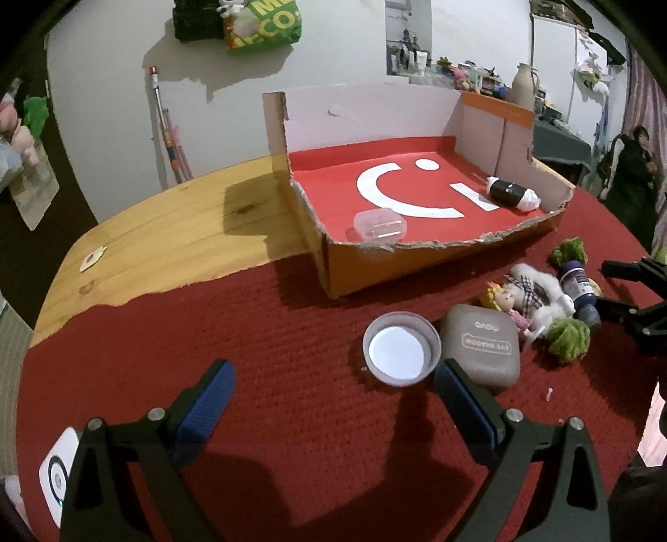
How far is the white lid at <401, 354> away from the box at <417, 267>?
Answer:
53 millimetres
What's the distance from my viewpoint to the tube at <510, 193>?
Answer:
206 millimetres
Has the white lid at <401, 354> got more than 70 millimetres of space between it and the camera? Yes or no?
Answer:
Yes
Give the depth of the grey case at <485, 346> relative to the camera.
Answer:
114 millimetres
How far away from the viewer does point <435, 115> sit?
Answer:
278 millimetres
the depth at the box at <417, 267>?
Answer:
149 millimetres
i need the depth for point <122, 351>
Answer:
142 millimetres
